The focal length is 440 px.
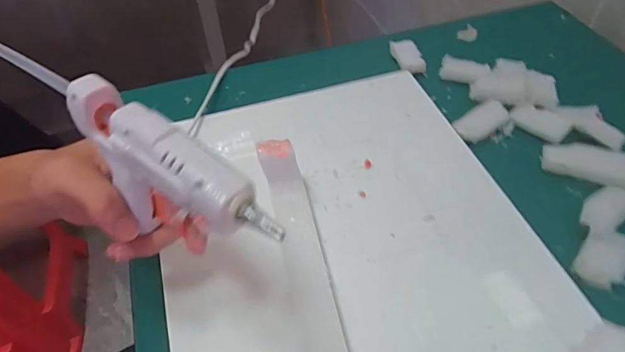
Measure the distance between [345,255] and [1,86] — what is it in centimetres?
157.3

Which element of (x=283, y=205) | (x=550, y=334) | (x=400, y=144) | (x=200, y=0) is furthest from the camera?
(x=200, y=0)

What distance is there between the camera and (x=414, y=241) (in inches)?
14.26

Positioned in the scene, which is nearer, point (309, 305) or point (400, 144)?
point (309, 305)

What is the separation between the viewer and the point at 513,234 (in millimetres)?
361

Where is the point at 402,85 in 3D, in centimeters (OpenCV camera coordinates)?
(9.9, -10.0, 48.7)

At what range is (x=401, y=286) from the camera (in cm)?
33.6

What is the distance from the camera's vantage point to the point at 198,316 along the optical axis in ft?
1.073

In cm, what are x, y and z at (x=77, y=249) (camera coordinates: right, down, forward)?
(-66.3, 20.7, 124.3)

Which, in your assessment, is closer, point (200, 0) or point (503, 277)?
point (503, 277)

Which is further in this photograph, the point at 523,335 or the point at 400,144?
the point at 400,144

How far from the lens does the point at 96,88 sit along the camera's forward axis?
226mm

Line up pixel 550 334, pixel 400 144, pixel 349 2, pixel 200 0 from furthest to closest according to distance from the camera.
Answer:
1. pixel 349 2
2. pixel 200 0
3. pixel 400 144
4. pixel 550 334

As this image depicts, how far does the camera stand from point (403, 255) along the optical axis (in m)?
0.354

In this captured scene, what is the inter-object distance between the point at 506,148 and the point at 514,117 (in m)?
0.038

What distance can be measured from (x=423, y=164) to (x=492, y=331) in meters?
0.162

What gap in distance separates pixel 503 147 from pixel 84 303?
1.122m

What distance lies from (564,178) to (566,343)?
16.6 centimetres

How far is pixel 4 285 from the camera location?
93.1 cm

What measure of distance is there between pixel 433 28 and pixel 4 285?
0.980 metres

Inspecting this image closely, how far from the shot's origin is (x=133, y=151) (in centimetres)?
20.5

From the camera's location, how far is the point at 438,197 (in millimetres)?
391

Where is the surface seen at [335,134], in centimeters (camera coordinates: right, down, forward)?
(2.4, -4.3, 45.5)
